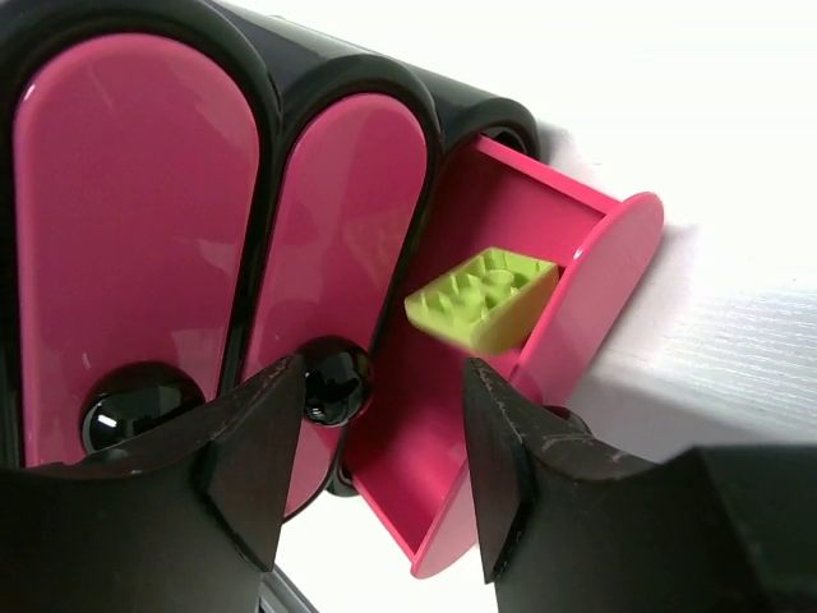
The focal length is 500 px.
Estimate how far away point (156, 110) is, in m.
0.10
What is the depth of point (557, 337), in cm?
15.7
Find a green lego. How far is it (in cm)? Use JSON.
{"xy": [483, 307], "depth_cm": 14.6}
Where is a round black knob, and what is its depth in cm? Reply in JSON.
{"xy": [338, 367], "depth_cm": 16.5}
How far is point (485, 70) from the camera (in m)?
0.23
